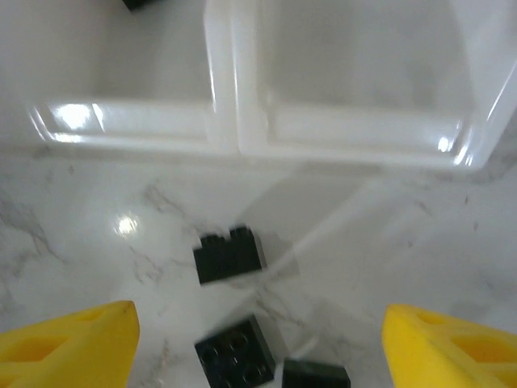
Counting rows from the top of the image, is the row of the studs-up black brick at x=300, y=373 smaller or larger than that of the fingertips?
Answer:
larger
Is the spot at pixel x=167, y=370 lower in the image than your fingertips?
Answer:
yes
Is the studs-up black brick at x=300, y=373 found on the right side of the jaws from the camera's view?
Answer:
yes
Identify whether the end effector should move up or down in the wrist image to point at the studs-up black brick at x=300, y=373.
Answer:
down
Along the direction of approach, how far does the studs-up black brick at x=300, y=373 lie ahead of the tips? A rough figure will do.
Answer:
3cm
